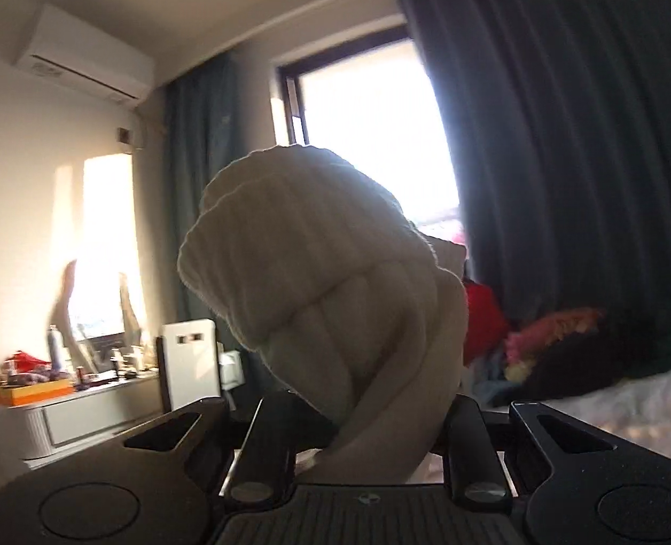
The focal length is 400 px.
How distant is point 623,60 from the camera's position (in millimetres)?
1198

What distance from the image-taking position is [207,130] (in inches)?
82.46

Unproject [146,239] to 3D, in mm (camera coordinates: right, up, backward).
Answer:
(-1040, 182, -1996)

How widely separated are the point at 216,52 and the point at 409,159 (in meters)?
1.253

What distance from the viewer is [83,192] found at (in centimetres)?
162.7

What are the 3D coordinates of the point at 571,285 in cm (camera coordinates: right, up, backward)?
(92.2, -4.8, -135.5)

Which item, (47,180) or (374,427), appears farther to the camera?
(47,180)

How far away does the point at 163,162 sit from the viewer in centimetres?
217.3

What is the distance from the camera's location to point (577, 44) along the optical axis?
1.286 meters

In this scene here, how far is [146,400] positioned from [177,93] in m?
1.866

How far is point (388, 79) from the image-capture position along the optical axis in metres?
1.877

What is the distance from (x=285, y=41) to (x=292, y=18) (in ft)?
0.502

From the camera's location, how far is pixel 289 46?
198.5cm

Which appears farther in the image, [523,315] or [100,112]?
[100,112]

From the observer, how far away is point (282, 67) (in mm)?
2122

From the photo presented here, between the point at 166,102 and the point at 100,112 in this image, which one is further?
the point at 166,102

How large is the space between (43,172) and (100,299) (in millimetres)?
663

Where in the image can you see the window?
[372, 143]
